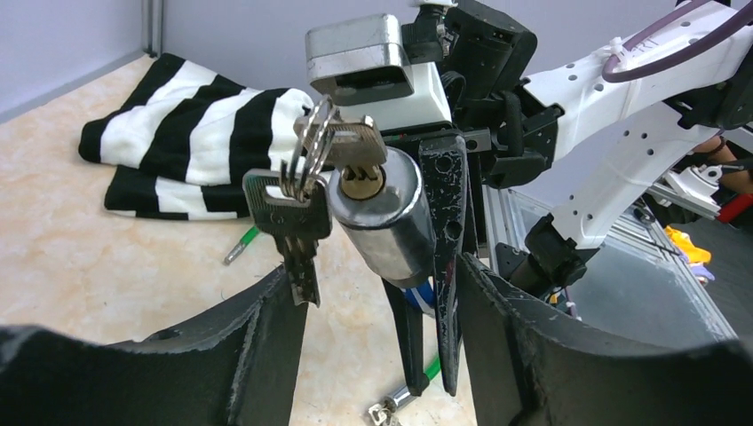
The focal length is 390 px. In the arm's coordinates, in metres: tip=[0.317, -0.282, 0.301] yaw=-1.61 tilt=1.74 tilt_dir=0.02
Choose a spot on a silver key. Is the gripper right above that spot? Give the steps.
Silver key: at (297, 222)
Spot straight below the gripper: below the picture
Error right in the picture: about -0.036 m
Error up in the picture: about -0.032 m, after correcting for the viewing angle (in raw pixels, the point is above the landing spot)
Picture right, in the arm's axes = (cos(yaw), sin(yaw)) = (cos(-1.61), sin(-1.61)) = (-0.039, -0.999)
Picture up, in the arm's axes = (-sin(yaw), cos(yaw)) = (0.999, -0.039)
Move = error right * picture right + error up * picture up = -0.036 * (-0.039, -0.999) + (-0.032) * (0.999, -0.039) = (-0.031, 0.037) m
Goal = tip + move = (0.317, -0.282) + (-0.031, 0.037) = (0.286, -0.245) m
Distance to move = sqrt((-0.031)^2 + 0.037^2) = 0.048 m
Lined up (within 0.02 m)? 0.048 >= 0.02, so no
